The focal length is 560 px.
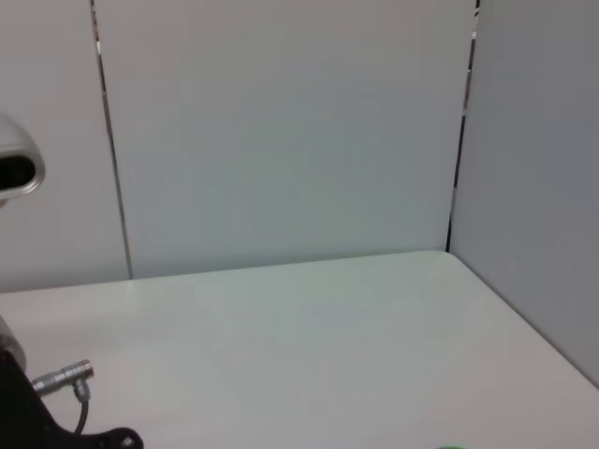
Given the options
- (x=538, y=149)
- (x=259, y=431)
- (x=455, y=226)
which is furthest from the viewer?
(x=455, y=226)

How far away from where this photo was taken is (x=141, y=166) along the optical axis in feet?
2.07

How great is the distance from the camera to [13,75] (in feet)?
1.86

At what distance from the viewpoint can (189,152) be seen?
24.96 inches

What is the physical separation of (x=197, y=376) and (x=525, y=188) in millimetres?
366

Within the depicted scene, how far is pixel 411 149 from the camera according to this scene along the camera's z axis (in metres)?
0.68

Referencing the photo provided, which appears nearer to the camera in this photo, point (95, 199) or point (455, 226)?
point (95, 199)

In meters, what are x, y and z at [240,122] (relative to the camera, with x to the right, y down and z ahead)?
(-0.073, -0.116, 0.630)

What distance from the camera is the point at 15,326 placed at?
565mm

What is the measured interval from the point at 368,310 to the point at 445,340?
0.286ft

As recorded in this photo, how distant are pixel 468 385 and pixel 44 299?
17.34 inches

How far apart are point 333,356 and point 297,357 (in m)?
0.03

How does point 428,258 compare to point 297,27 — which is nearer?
point 297,27

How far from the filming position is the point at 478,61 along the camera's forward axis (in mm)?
639

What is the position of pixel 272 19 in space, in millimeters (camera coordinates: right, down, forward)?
(-34, -215, 591)

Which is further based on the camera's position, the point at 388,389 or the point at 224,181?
the point at 224,181

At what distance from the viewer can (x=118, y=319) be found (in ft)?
1.90

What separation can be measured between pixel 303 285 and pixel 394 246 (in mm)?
154

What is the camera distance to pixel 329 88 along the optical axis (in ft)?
2.08

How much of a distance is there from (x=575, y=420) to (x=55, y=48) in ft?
1.90

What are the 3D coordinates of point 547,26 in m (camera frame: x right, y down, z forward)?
(0.219, -0.181, 0.519)

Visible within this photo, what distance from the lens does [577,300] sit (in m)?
0.51

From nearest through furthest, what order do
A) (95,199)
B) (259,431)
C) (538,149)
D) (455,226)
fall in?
(259,431) < (538,149) < (95,199) < (455,226)
